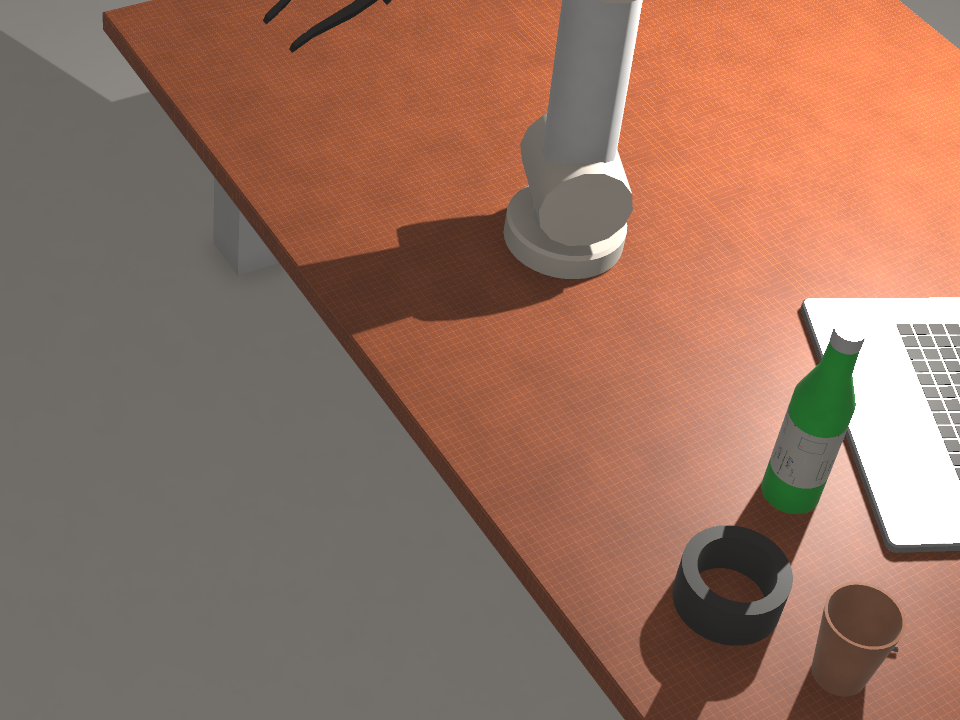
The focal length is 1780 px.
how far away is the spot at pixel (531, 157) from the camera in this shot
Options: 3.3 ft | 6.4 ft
6.4 ft
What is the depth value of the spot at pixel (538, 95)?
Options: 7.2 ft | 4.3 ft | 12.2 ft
7.2 ft
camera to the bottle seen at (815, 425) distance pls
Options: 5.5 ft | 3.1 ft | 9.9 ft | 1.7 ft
5.5 ft
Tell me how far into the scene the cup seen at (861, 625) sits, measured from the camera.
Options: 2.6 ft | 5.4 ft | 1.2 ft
5.4 ft
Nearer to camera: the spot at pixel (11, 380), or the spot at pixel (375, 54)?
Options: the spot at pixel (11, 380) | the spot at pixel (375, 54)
the spot at pixel (375, 54)
